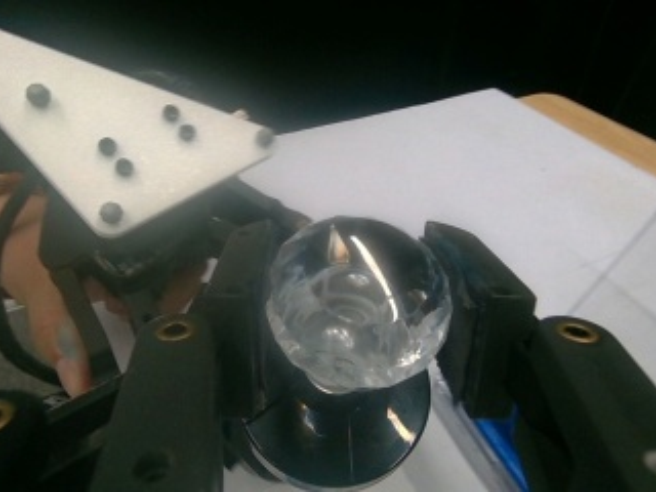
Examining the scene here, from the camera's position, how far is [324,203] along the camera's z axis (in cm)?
38.0

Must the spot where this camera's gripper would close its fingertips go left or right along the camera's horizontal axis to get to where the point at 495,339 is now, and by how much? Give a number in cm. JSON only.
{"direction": "right", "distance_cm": 2.3}

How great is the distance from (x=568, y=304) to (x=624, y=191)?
16.3 centimetres

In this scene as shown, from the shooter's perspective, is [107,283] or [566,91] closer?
[107,283]

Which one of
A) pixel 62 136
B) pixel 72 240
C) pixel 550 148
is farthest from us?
pixel 550 148

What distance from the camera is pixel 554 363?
0.211ft

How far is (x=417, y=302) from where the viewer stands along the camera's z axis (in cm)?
8.2

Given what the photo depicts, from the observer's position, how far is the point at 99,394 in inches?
2.63

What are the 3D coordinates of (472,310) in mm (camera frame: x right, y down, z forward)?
(25, 11, 79)

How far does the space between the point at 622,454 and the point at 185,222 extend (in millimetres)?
149

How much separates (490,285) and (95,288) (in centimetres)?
14.8

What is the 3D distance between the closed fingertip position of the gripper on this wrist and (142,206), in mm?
58

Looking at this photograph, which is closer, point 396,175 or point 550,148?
point 396,175

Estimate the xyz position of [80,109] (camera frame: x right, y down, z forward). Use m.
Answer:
(-0.068, -0.038, 0.120)

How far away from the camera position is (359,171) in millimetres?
418

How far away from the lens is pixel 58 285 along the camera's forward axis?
0.154m

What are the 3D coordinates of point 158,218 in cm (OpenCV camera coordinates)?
(-4.8, -0.8, 12.3)

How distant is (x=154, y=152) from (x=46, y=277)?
85mm

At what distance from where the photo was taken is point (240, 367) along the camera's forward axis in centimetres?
7.6

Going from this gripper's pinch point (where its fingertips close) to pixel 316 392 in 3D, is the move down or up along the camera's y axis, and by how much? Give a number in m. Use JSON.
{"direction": "down", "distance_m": 0.025}

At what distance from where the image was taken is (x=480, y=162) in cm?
43.1

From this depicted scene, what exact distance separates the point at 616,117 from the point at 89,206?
152.4cm

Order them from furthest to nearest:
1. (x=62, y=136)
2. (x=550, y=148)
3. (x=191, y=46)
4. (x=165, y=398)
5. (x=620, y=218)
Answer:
(x=191, y=46), (x=550, y=148), (x=620, y=218), (x=62, y=136), (x=165, y=398)

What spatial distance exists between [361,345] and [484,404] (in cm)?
2.5

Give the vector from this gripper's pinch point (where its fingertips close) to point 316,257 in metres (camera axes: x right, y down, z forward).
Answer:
(-0.007, -0.004, -0.027)

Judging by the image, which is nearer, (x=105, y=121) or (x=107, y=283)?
(x=105, y=121)

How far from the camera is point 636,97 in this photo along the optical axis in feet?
4.140
